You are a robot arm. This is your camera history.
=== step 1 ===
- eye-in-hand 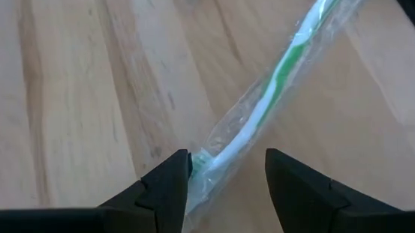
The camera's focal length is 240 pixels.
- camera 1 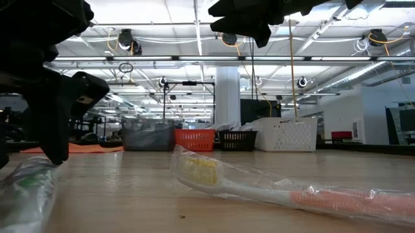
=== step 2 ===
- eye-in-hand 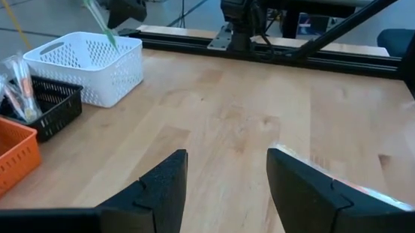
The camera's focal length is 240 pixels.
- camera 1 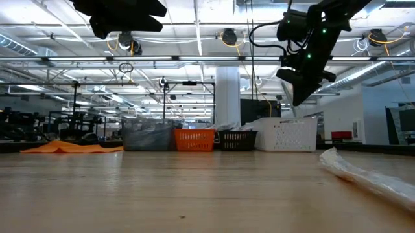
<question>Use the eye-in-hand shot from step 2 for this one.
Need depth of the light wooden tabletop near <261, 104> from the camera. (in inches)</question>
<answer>The estimated depth of the light wooden tabletop near <261, 104> from the camera is 17.9 inches.</answer>
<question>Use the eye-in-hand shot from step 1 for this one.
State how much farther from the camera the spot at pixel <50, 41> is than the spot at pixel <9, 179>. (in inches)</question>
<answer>The difference in camera distance, the spot at pixel <50, 41> minus the spot at pixel <9, 179>, is 0.9 inches.</answer>
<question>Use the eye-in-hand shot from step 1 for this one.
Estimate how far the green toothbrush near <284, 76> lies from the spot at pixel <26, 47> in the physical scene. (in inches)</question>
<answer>The segment joining the spot at pixel <26, 47> and the green toothbrush near <284, 76> has a length of 5.8 inches.</answer>
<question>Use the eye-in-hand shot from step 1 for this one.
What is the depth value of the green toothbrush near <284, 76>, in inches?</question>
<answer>The camera is separated from the green toothbrush near <284, 76> by 5.3 inches.</answer>
